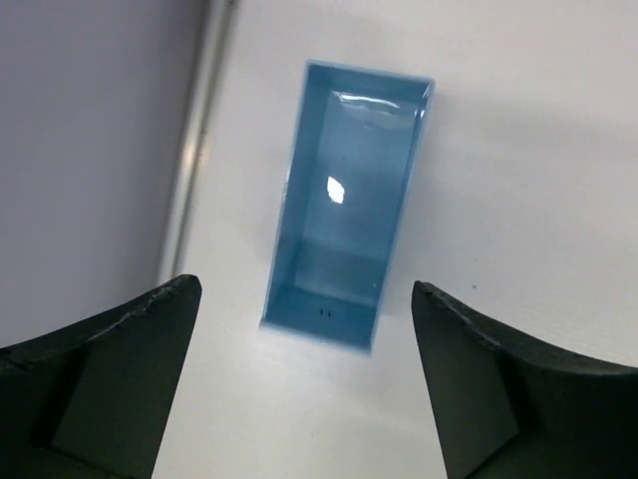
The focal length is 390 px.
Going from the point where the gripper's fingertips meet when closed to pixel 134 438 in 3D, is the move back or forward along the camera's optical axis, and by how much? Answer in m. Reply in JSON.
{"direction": "back", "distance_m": 0.049}

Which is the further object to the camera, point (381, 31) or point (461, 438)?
point (381, 31)

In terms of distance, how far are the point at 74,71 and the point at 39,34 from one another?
0.03 m

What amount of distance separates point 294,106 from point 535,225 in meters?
0.20

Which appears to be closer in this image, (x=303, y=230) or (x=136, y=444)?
(x=136, y=444)

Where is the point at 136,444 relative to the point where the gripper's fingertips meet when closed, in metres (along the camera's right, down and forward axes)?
(-0.042, 0.036, -0.048)

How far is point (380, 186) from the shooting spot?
0.30m

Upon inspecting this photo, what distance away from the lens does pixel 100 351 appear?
85 millimetres

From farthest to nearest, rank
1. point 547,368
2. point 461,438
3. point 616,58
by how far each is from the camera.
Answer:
point 616,58 > point 461,438 > point 547,368

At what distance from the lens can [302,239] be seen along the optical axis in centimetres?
31.6

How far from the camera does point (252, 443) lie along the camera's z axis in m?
0.36

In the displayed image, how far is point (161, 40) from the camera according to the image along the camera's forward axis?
29.7 centimetres

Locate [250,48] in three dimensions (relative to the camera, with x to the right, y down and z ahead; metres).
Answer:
(-0.052, -0.149, 0.299)

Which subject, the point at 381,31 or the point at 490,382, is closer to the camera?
the point at 490,382

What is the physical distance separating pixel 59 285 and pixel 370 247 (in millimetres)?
228

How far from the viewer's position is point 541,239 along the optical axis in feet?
0.92

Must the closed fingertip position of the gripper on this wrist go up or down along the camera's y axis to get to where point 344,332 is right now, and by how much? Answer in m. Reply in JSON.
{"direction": "down", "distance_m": 0.046}

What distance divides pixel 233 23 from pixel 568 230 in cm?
29.4

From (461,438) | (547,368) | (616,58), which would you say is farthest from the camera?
(616,58)

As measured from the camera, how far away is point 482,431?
0.09 meters

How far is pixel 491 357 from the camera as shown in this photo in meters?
0.08

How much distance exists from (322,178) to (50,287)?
20.8 centimetres

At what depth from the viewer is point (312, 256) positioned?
317 mm

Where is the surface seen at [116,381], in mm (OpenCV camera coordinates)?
(-48, 33, 91)

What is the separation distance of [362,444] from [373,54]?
0.32 m

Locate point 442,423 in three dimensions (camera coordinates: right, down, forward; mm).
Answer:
(36, 52, 112)

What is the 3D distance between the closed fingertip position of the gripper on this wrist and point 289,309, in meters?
0.14
